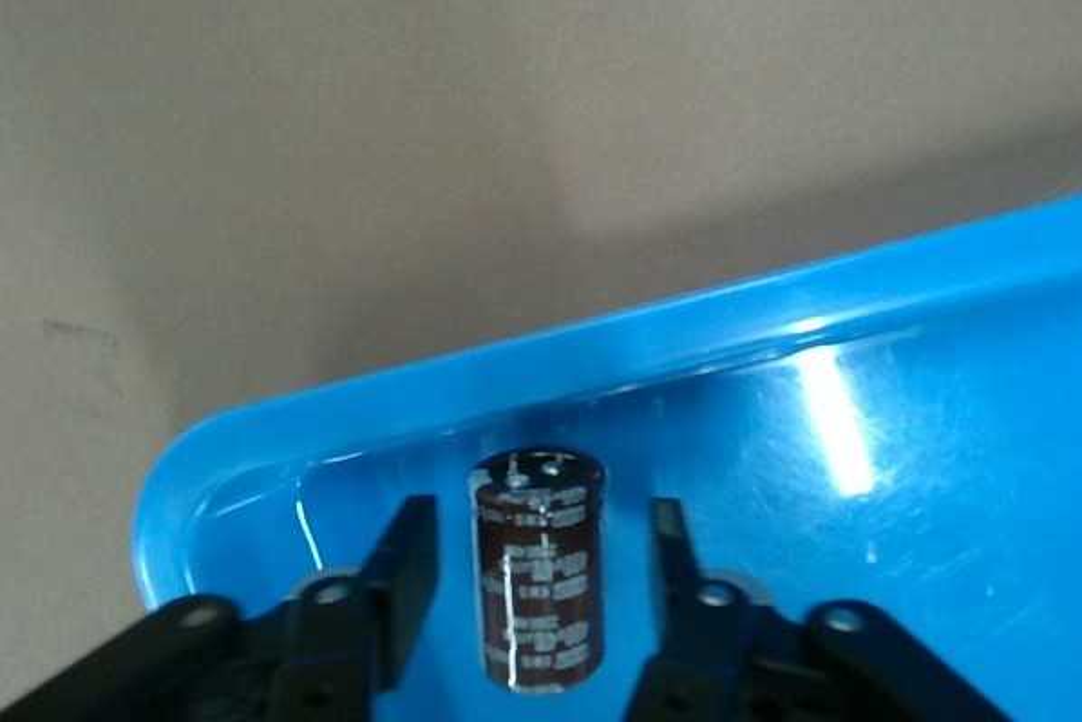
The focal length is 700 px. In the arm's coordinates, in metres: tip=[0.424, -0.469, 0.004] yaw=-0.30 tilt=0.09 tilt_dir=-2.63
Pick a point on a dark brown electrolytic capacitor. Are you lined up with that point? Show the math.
Dark brown electrolytic capacitor: pixel (536, 572)
Where the gripper would land: (540, 560)
Gap right in the image ≈ 0.002 m
Gap up in the image ≈ 0.013 m
Image right, in the arm's axes = (cos(yaw), sin(yaw)) = (cos(-0.30), sin(-0.30)) = (0.955, -0.296)
Image up, in the arm's axes = (-sin(yaw), cos(yaw)) = (0.296, 0.955)
Move = gap right × image right + gap up × image up = 0.002 × (0.955, -0.296) + 0.013 × (0.296, 0.955) = (0.006, 0.012) m
Goal = tip + move = (0.424, -0.469) + (0.006, 0.012) = (0.430, -0.457) m
Distance to move = √(0.006² + 0.012²) = 0.013 m
Lined up (within 0.02 m)? 0.013 < 0.02, so yes
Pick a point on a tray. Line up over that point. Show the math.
Tray: pixel (941, 451)
Where the gripper would land: (540, 560)
Gap right in the image ≈ 0.091 m
Gap up in the image ≈ 0.026 m
Image right, in the arm's axes = (cos(yaw), sin(yaw)) = (cos(-0.30), sin(-0.30)) = (0.955, -0.296)
Image up, in the arm's axes = (-sin(yaw), cos(yaw)) = (0.296, 0.955)
Move = gap right × image right + gap up × image up = 0.091 × (0.955, -0.296) + 0.026 × (0.296, 0.955) = (0.095, -0.002) m
Goal = tip + move = (0.424, -0.469) + (0.095, -0.002) = (0.519, -0.471) m
Distance to move = √(0.095² + (-0.002)²) = 0.095 m
Lined up already (within 0.02 m)? 0.095 ≥ 0.02, so no
